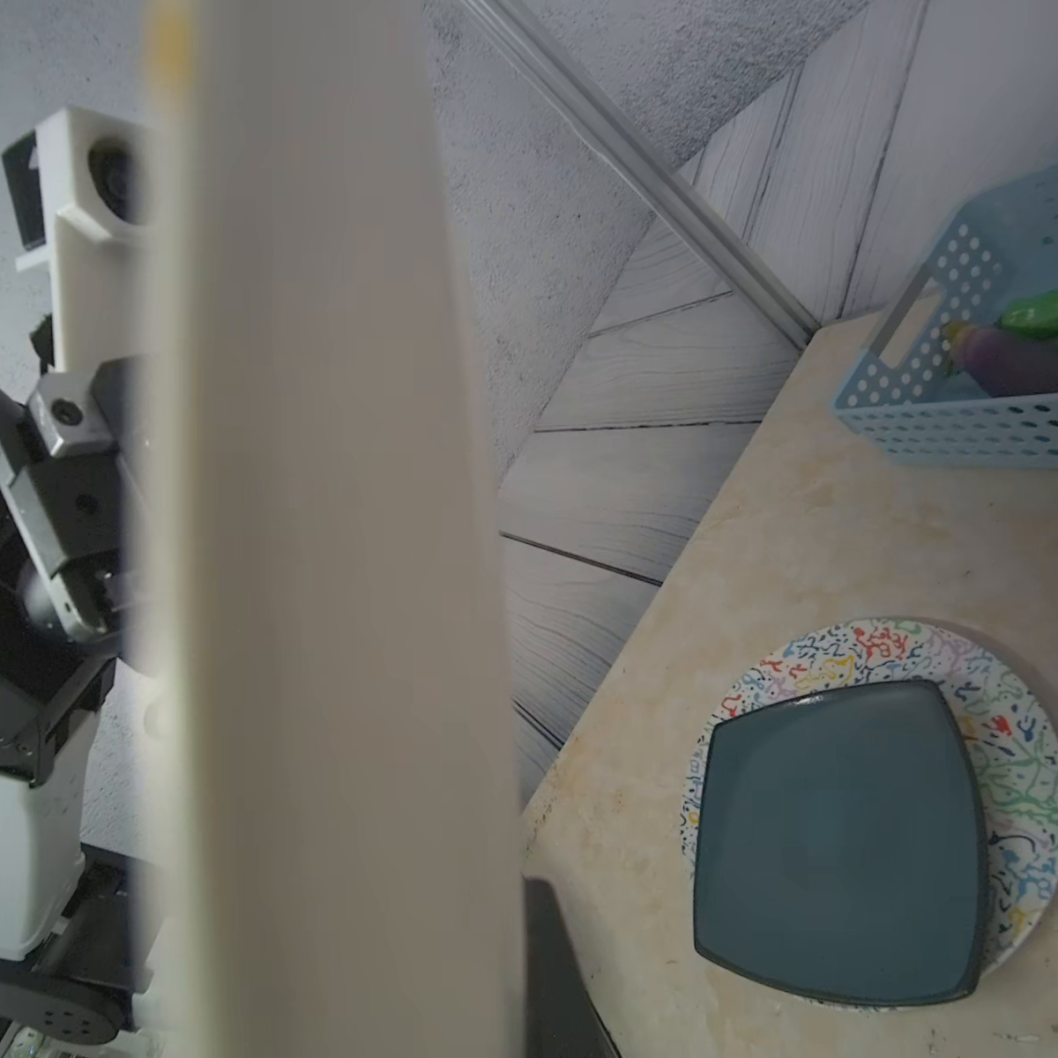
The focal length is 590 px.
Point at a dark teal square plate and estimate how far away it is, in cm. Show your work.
Pixel: (843, 843)
Edges: (697, 842), (984, 842)
Span in the image = 984 - 697 = 287 px
Real span ~ 17.9 cm
Depth = focal length * real span / span in the image = 590 * 17.9 / 287 = 36.8 cm
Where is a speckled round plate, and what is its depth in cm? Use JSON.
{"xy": [860, 651], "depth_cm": 44.0}
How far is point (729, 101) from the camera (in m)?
0.882
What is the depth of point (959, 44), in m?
0.508
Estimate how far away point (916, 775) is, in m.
0.350
